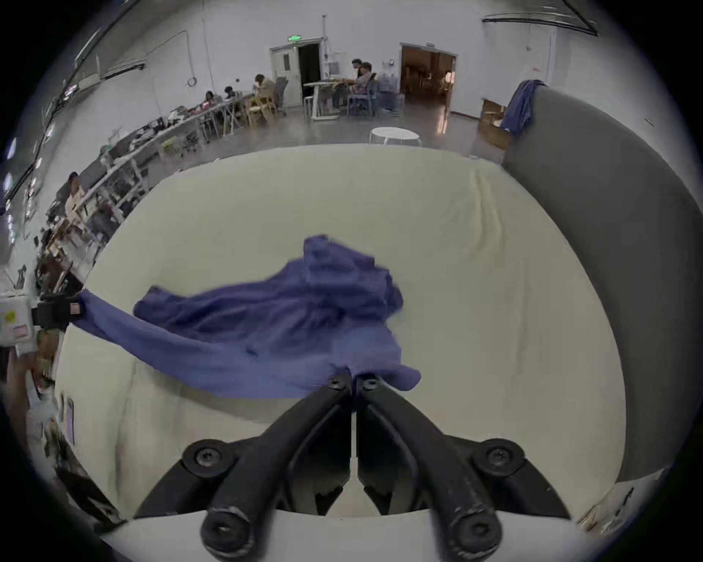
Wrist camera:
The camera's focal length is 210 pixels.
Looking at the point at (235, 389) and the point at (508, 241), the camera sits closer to the point at (235, 389).
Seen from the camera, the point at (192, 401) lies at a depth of 0.239 m.
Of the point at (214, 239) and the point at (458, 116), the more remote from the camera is the point at (458, 116).
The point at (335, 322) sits 0.309 m from the camera.
